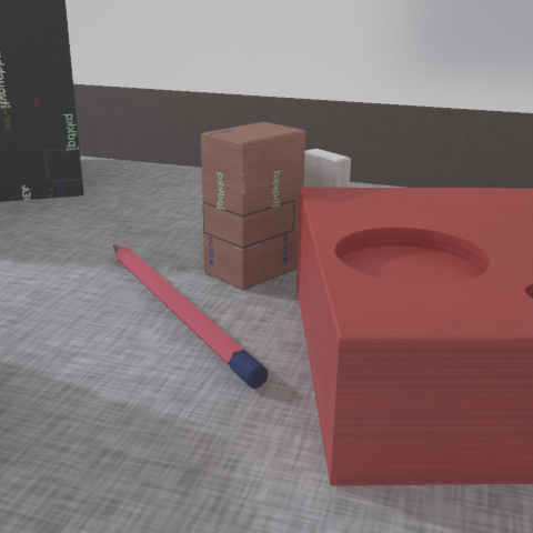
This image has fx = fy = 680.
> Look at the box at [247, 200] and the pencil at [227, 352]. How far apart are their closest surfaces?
About 2.3cm.
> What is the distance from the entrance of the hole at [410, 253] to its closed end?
About 0.7cm.
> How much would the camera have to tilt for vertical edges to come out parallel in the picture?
About 23 deg.
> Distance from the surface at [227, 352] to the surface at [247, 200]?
About 7.4cm.
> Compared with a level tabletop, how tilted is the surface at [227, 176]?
About 90 deg.
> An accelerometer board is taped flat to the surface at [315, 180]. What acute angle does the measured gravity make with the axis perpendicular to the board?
About 90 deg.
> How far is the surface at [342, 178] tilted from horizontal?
About 90 deg.
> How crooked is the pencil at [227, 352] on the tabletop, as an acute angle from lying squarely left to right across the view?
About 59 deg.
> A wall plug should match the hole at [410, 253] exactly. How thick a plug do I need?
About 4.9cm.
